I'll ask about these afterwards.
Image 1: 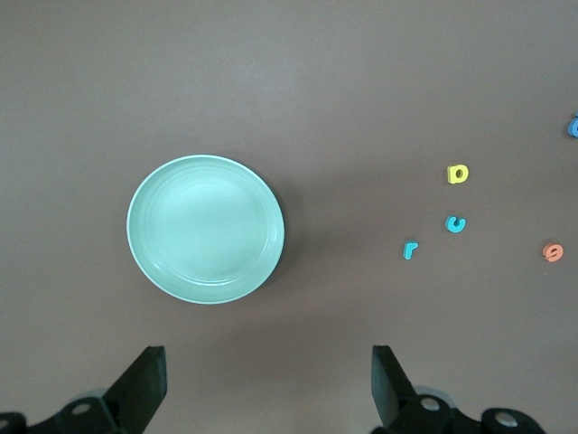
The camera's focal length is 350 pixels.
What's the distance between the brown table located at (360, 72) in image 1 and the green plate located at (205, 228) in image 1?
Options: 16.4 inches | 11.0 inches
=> 11.0 inches
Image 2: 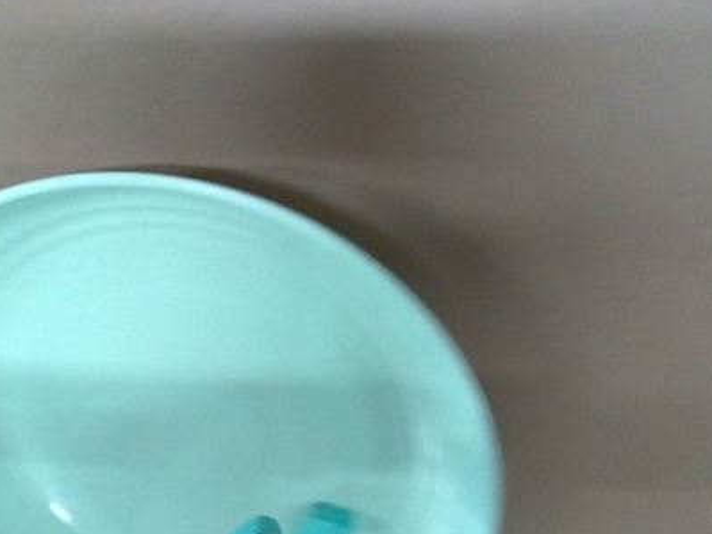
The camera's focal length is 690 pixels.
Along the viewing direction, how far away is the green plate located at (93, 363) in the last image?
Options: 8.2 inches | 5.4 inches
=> 8.2 inches
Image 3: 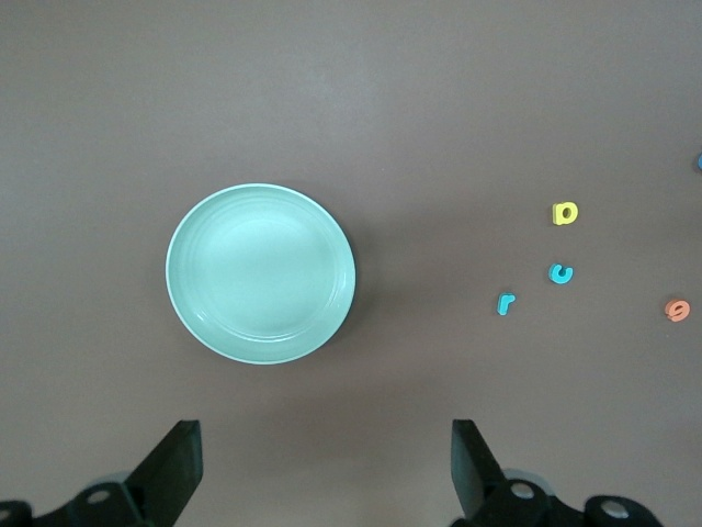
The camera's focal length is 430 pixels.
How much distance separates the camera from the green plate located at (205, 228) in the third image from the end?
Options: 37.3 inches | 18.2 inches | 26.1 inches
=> 18.2 inches
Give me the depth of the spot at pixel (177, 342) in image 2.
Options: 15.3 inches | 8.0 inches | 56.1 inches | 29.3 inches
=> 8.0 inches
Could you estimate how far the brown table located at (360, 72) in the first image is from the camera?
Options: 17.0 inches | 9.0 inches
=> 17.0 inches
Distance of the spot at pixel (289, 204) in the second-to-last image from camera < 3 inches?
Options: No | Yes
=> No
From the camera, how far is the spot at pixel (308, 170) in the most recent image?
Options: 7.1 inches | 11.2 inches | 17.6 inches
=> 17.6 inches
